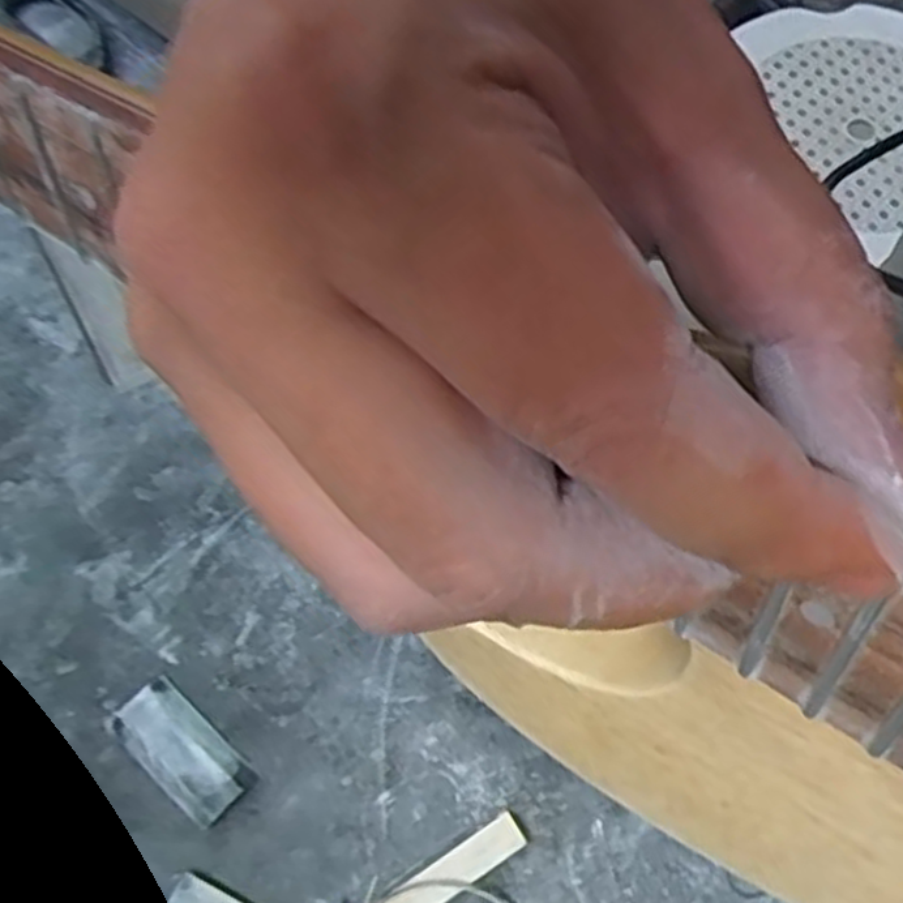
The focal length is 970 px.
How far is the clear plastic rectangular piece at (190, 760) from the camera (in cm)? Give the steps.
Edges: (132, 696), (234, 804)
Actual size ≈ 4.4 cm
Size in the image = √((234 - 132)² + (804 - 696)²) = 149 px
Distance = focal length × actual size / size in the image = 970 × 4.4 / 149 = 28.6 cm
